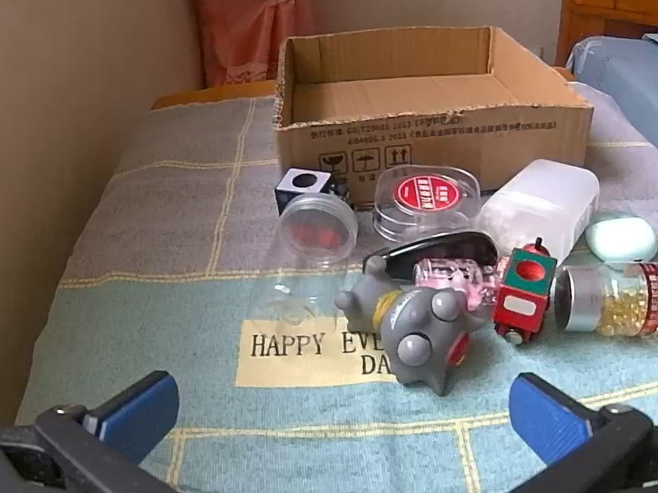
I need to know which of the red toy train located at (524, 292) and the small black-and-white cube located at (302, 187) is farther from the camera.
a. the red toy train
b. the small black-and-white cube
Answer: b
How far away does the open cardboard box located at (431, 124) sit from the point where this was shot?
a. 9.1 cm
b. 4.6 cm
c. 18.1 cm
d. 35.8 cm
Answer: d
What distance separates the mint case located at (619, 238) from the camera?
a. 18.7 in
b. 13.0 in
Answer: b
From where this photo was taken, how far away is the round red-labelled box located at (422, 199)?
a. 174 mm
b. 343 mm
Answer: b
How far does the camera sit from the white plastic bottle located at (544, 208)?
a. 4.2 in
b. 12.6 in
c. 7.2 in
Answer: b
